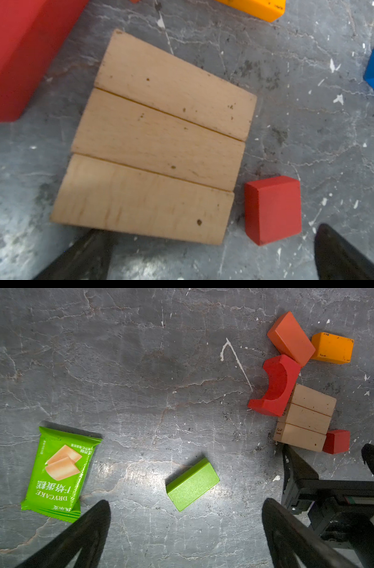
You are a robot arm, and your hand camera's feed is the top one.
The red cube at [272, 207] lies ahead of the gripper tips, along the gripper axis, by 0.020 metres.
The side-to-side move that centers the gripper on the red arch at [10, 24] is 0.059 metres to the left.
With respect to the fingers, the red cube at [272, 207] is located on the right.
